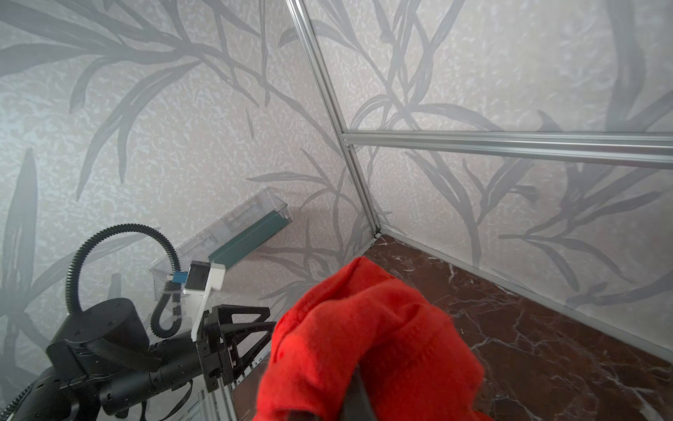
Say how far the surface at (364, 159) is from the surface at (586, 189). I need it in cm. 53.6 cm or so.
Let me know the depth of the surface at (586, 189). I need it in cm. The surface at (586, 189) sits about 40.0 cm away.
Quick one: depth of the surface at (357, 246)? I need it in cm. The camera is 99.7 cm from the surface at (357, 246).
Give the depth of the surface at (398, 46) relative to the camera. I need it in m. About 0.498 m.
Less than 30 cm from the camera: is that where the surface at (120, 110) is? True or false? false
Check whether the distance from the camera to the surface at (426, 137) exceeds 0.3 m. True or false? true
